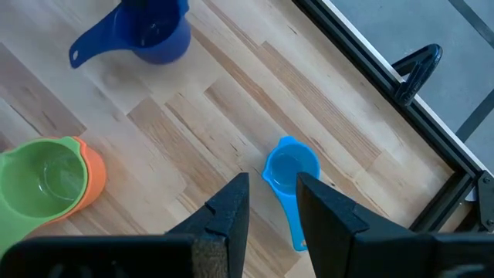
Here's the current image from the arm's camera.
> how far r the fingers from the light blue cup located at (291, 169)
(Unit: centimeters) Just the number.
20.7
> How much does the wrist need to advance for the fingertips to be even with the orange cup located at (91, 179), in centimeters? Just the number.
13.2
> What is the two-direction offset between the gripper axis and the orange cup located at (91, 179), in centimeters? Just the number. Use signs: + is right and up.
-17.9, -7.3
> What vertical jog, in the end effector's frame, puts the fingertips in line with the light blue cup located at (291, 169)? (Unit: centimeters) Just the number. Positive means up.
-8.7
